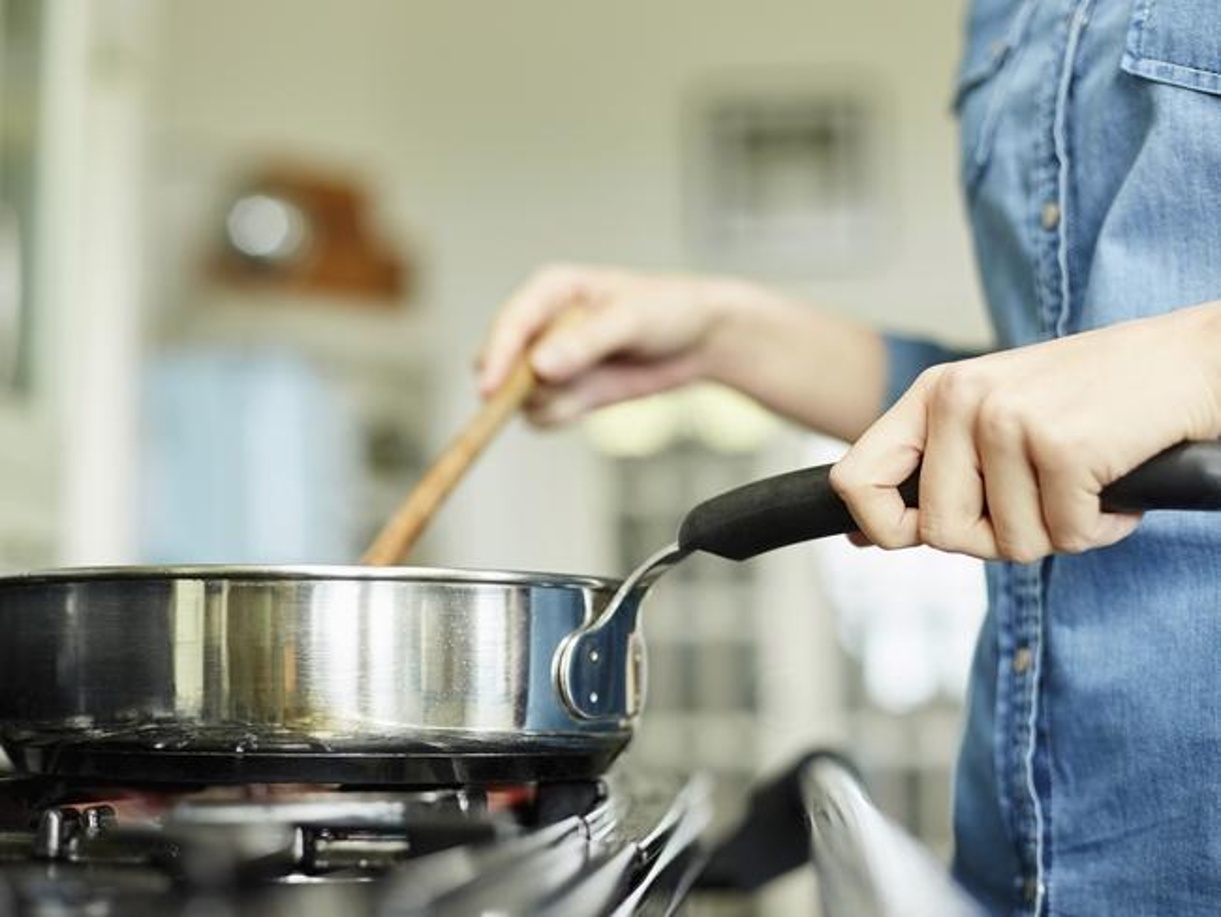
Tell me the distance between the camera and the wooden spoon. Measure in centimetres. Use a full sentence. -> Measured from the camera, the wooden spoon is 123 cm away.
